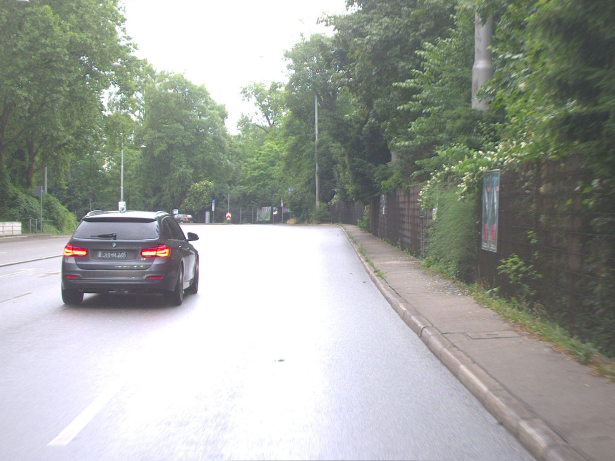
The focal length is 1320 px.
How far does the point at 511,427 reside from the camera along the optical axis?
9.16 m

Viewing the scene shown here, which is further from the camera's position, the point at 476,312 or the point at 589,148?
the point at 476,312

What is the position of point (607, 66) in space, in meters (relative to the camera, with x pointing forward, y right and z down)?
(10.74, 2.45, -1.33)

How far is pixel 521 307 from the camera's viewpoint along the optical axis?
52.9ft

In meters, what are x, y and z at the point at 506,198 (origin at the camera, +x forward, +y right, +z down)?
(19.25, 2.92, -0.47)

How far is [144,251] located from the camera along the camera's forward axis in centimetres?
1870

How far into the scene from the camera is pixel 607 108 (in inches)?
439

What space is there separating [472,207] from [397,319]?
14.2ft

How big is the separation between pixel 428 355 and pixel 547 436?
553cm

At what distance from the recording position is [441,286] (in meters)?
22.3

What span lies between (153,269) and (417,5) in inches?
885

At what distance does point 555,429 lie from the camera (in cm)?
840

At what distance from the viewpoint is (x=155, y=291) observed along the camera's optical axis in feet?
61.3

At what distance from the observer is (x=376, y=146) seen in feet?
184

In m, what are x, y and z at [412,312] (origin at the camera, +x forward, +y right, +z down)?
(18.41, 1.46, 1.14)

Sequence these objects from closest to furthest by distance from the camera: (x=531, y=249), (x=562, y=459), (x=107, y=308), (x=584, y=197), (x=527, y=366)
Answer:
(x=562, y=459) < (x=527, y=366) < (x=584, y=197) < (x=531, y=249) < (x=107, y=308)

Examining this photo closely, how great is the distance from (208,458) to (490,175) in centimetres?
1287

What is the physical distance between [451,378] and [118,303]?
912 centimetres

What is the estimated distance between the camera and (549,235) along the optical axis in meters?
15.7

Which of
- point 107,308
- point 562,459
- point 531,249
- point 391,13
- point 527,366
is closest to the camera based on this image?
point 562,459

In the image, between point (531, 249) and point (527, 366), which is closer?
point (527, 366)

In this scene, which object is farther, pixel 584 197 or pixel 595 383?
pixel 584 197

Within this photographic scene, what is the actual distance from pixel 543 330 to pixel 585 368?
8.22 ft
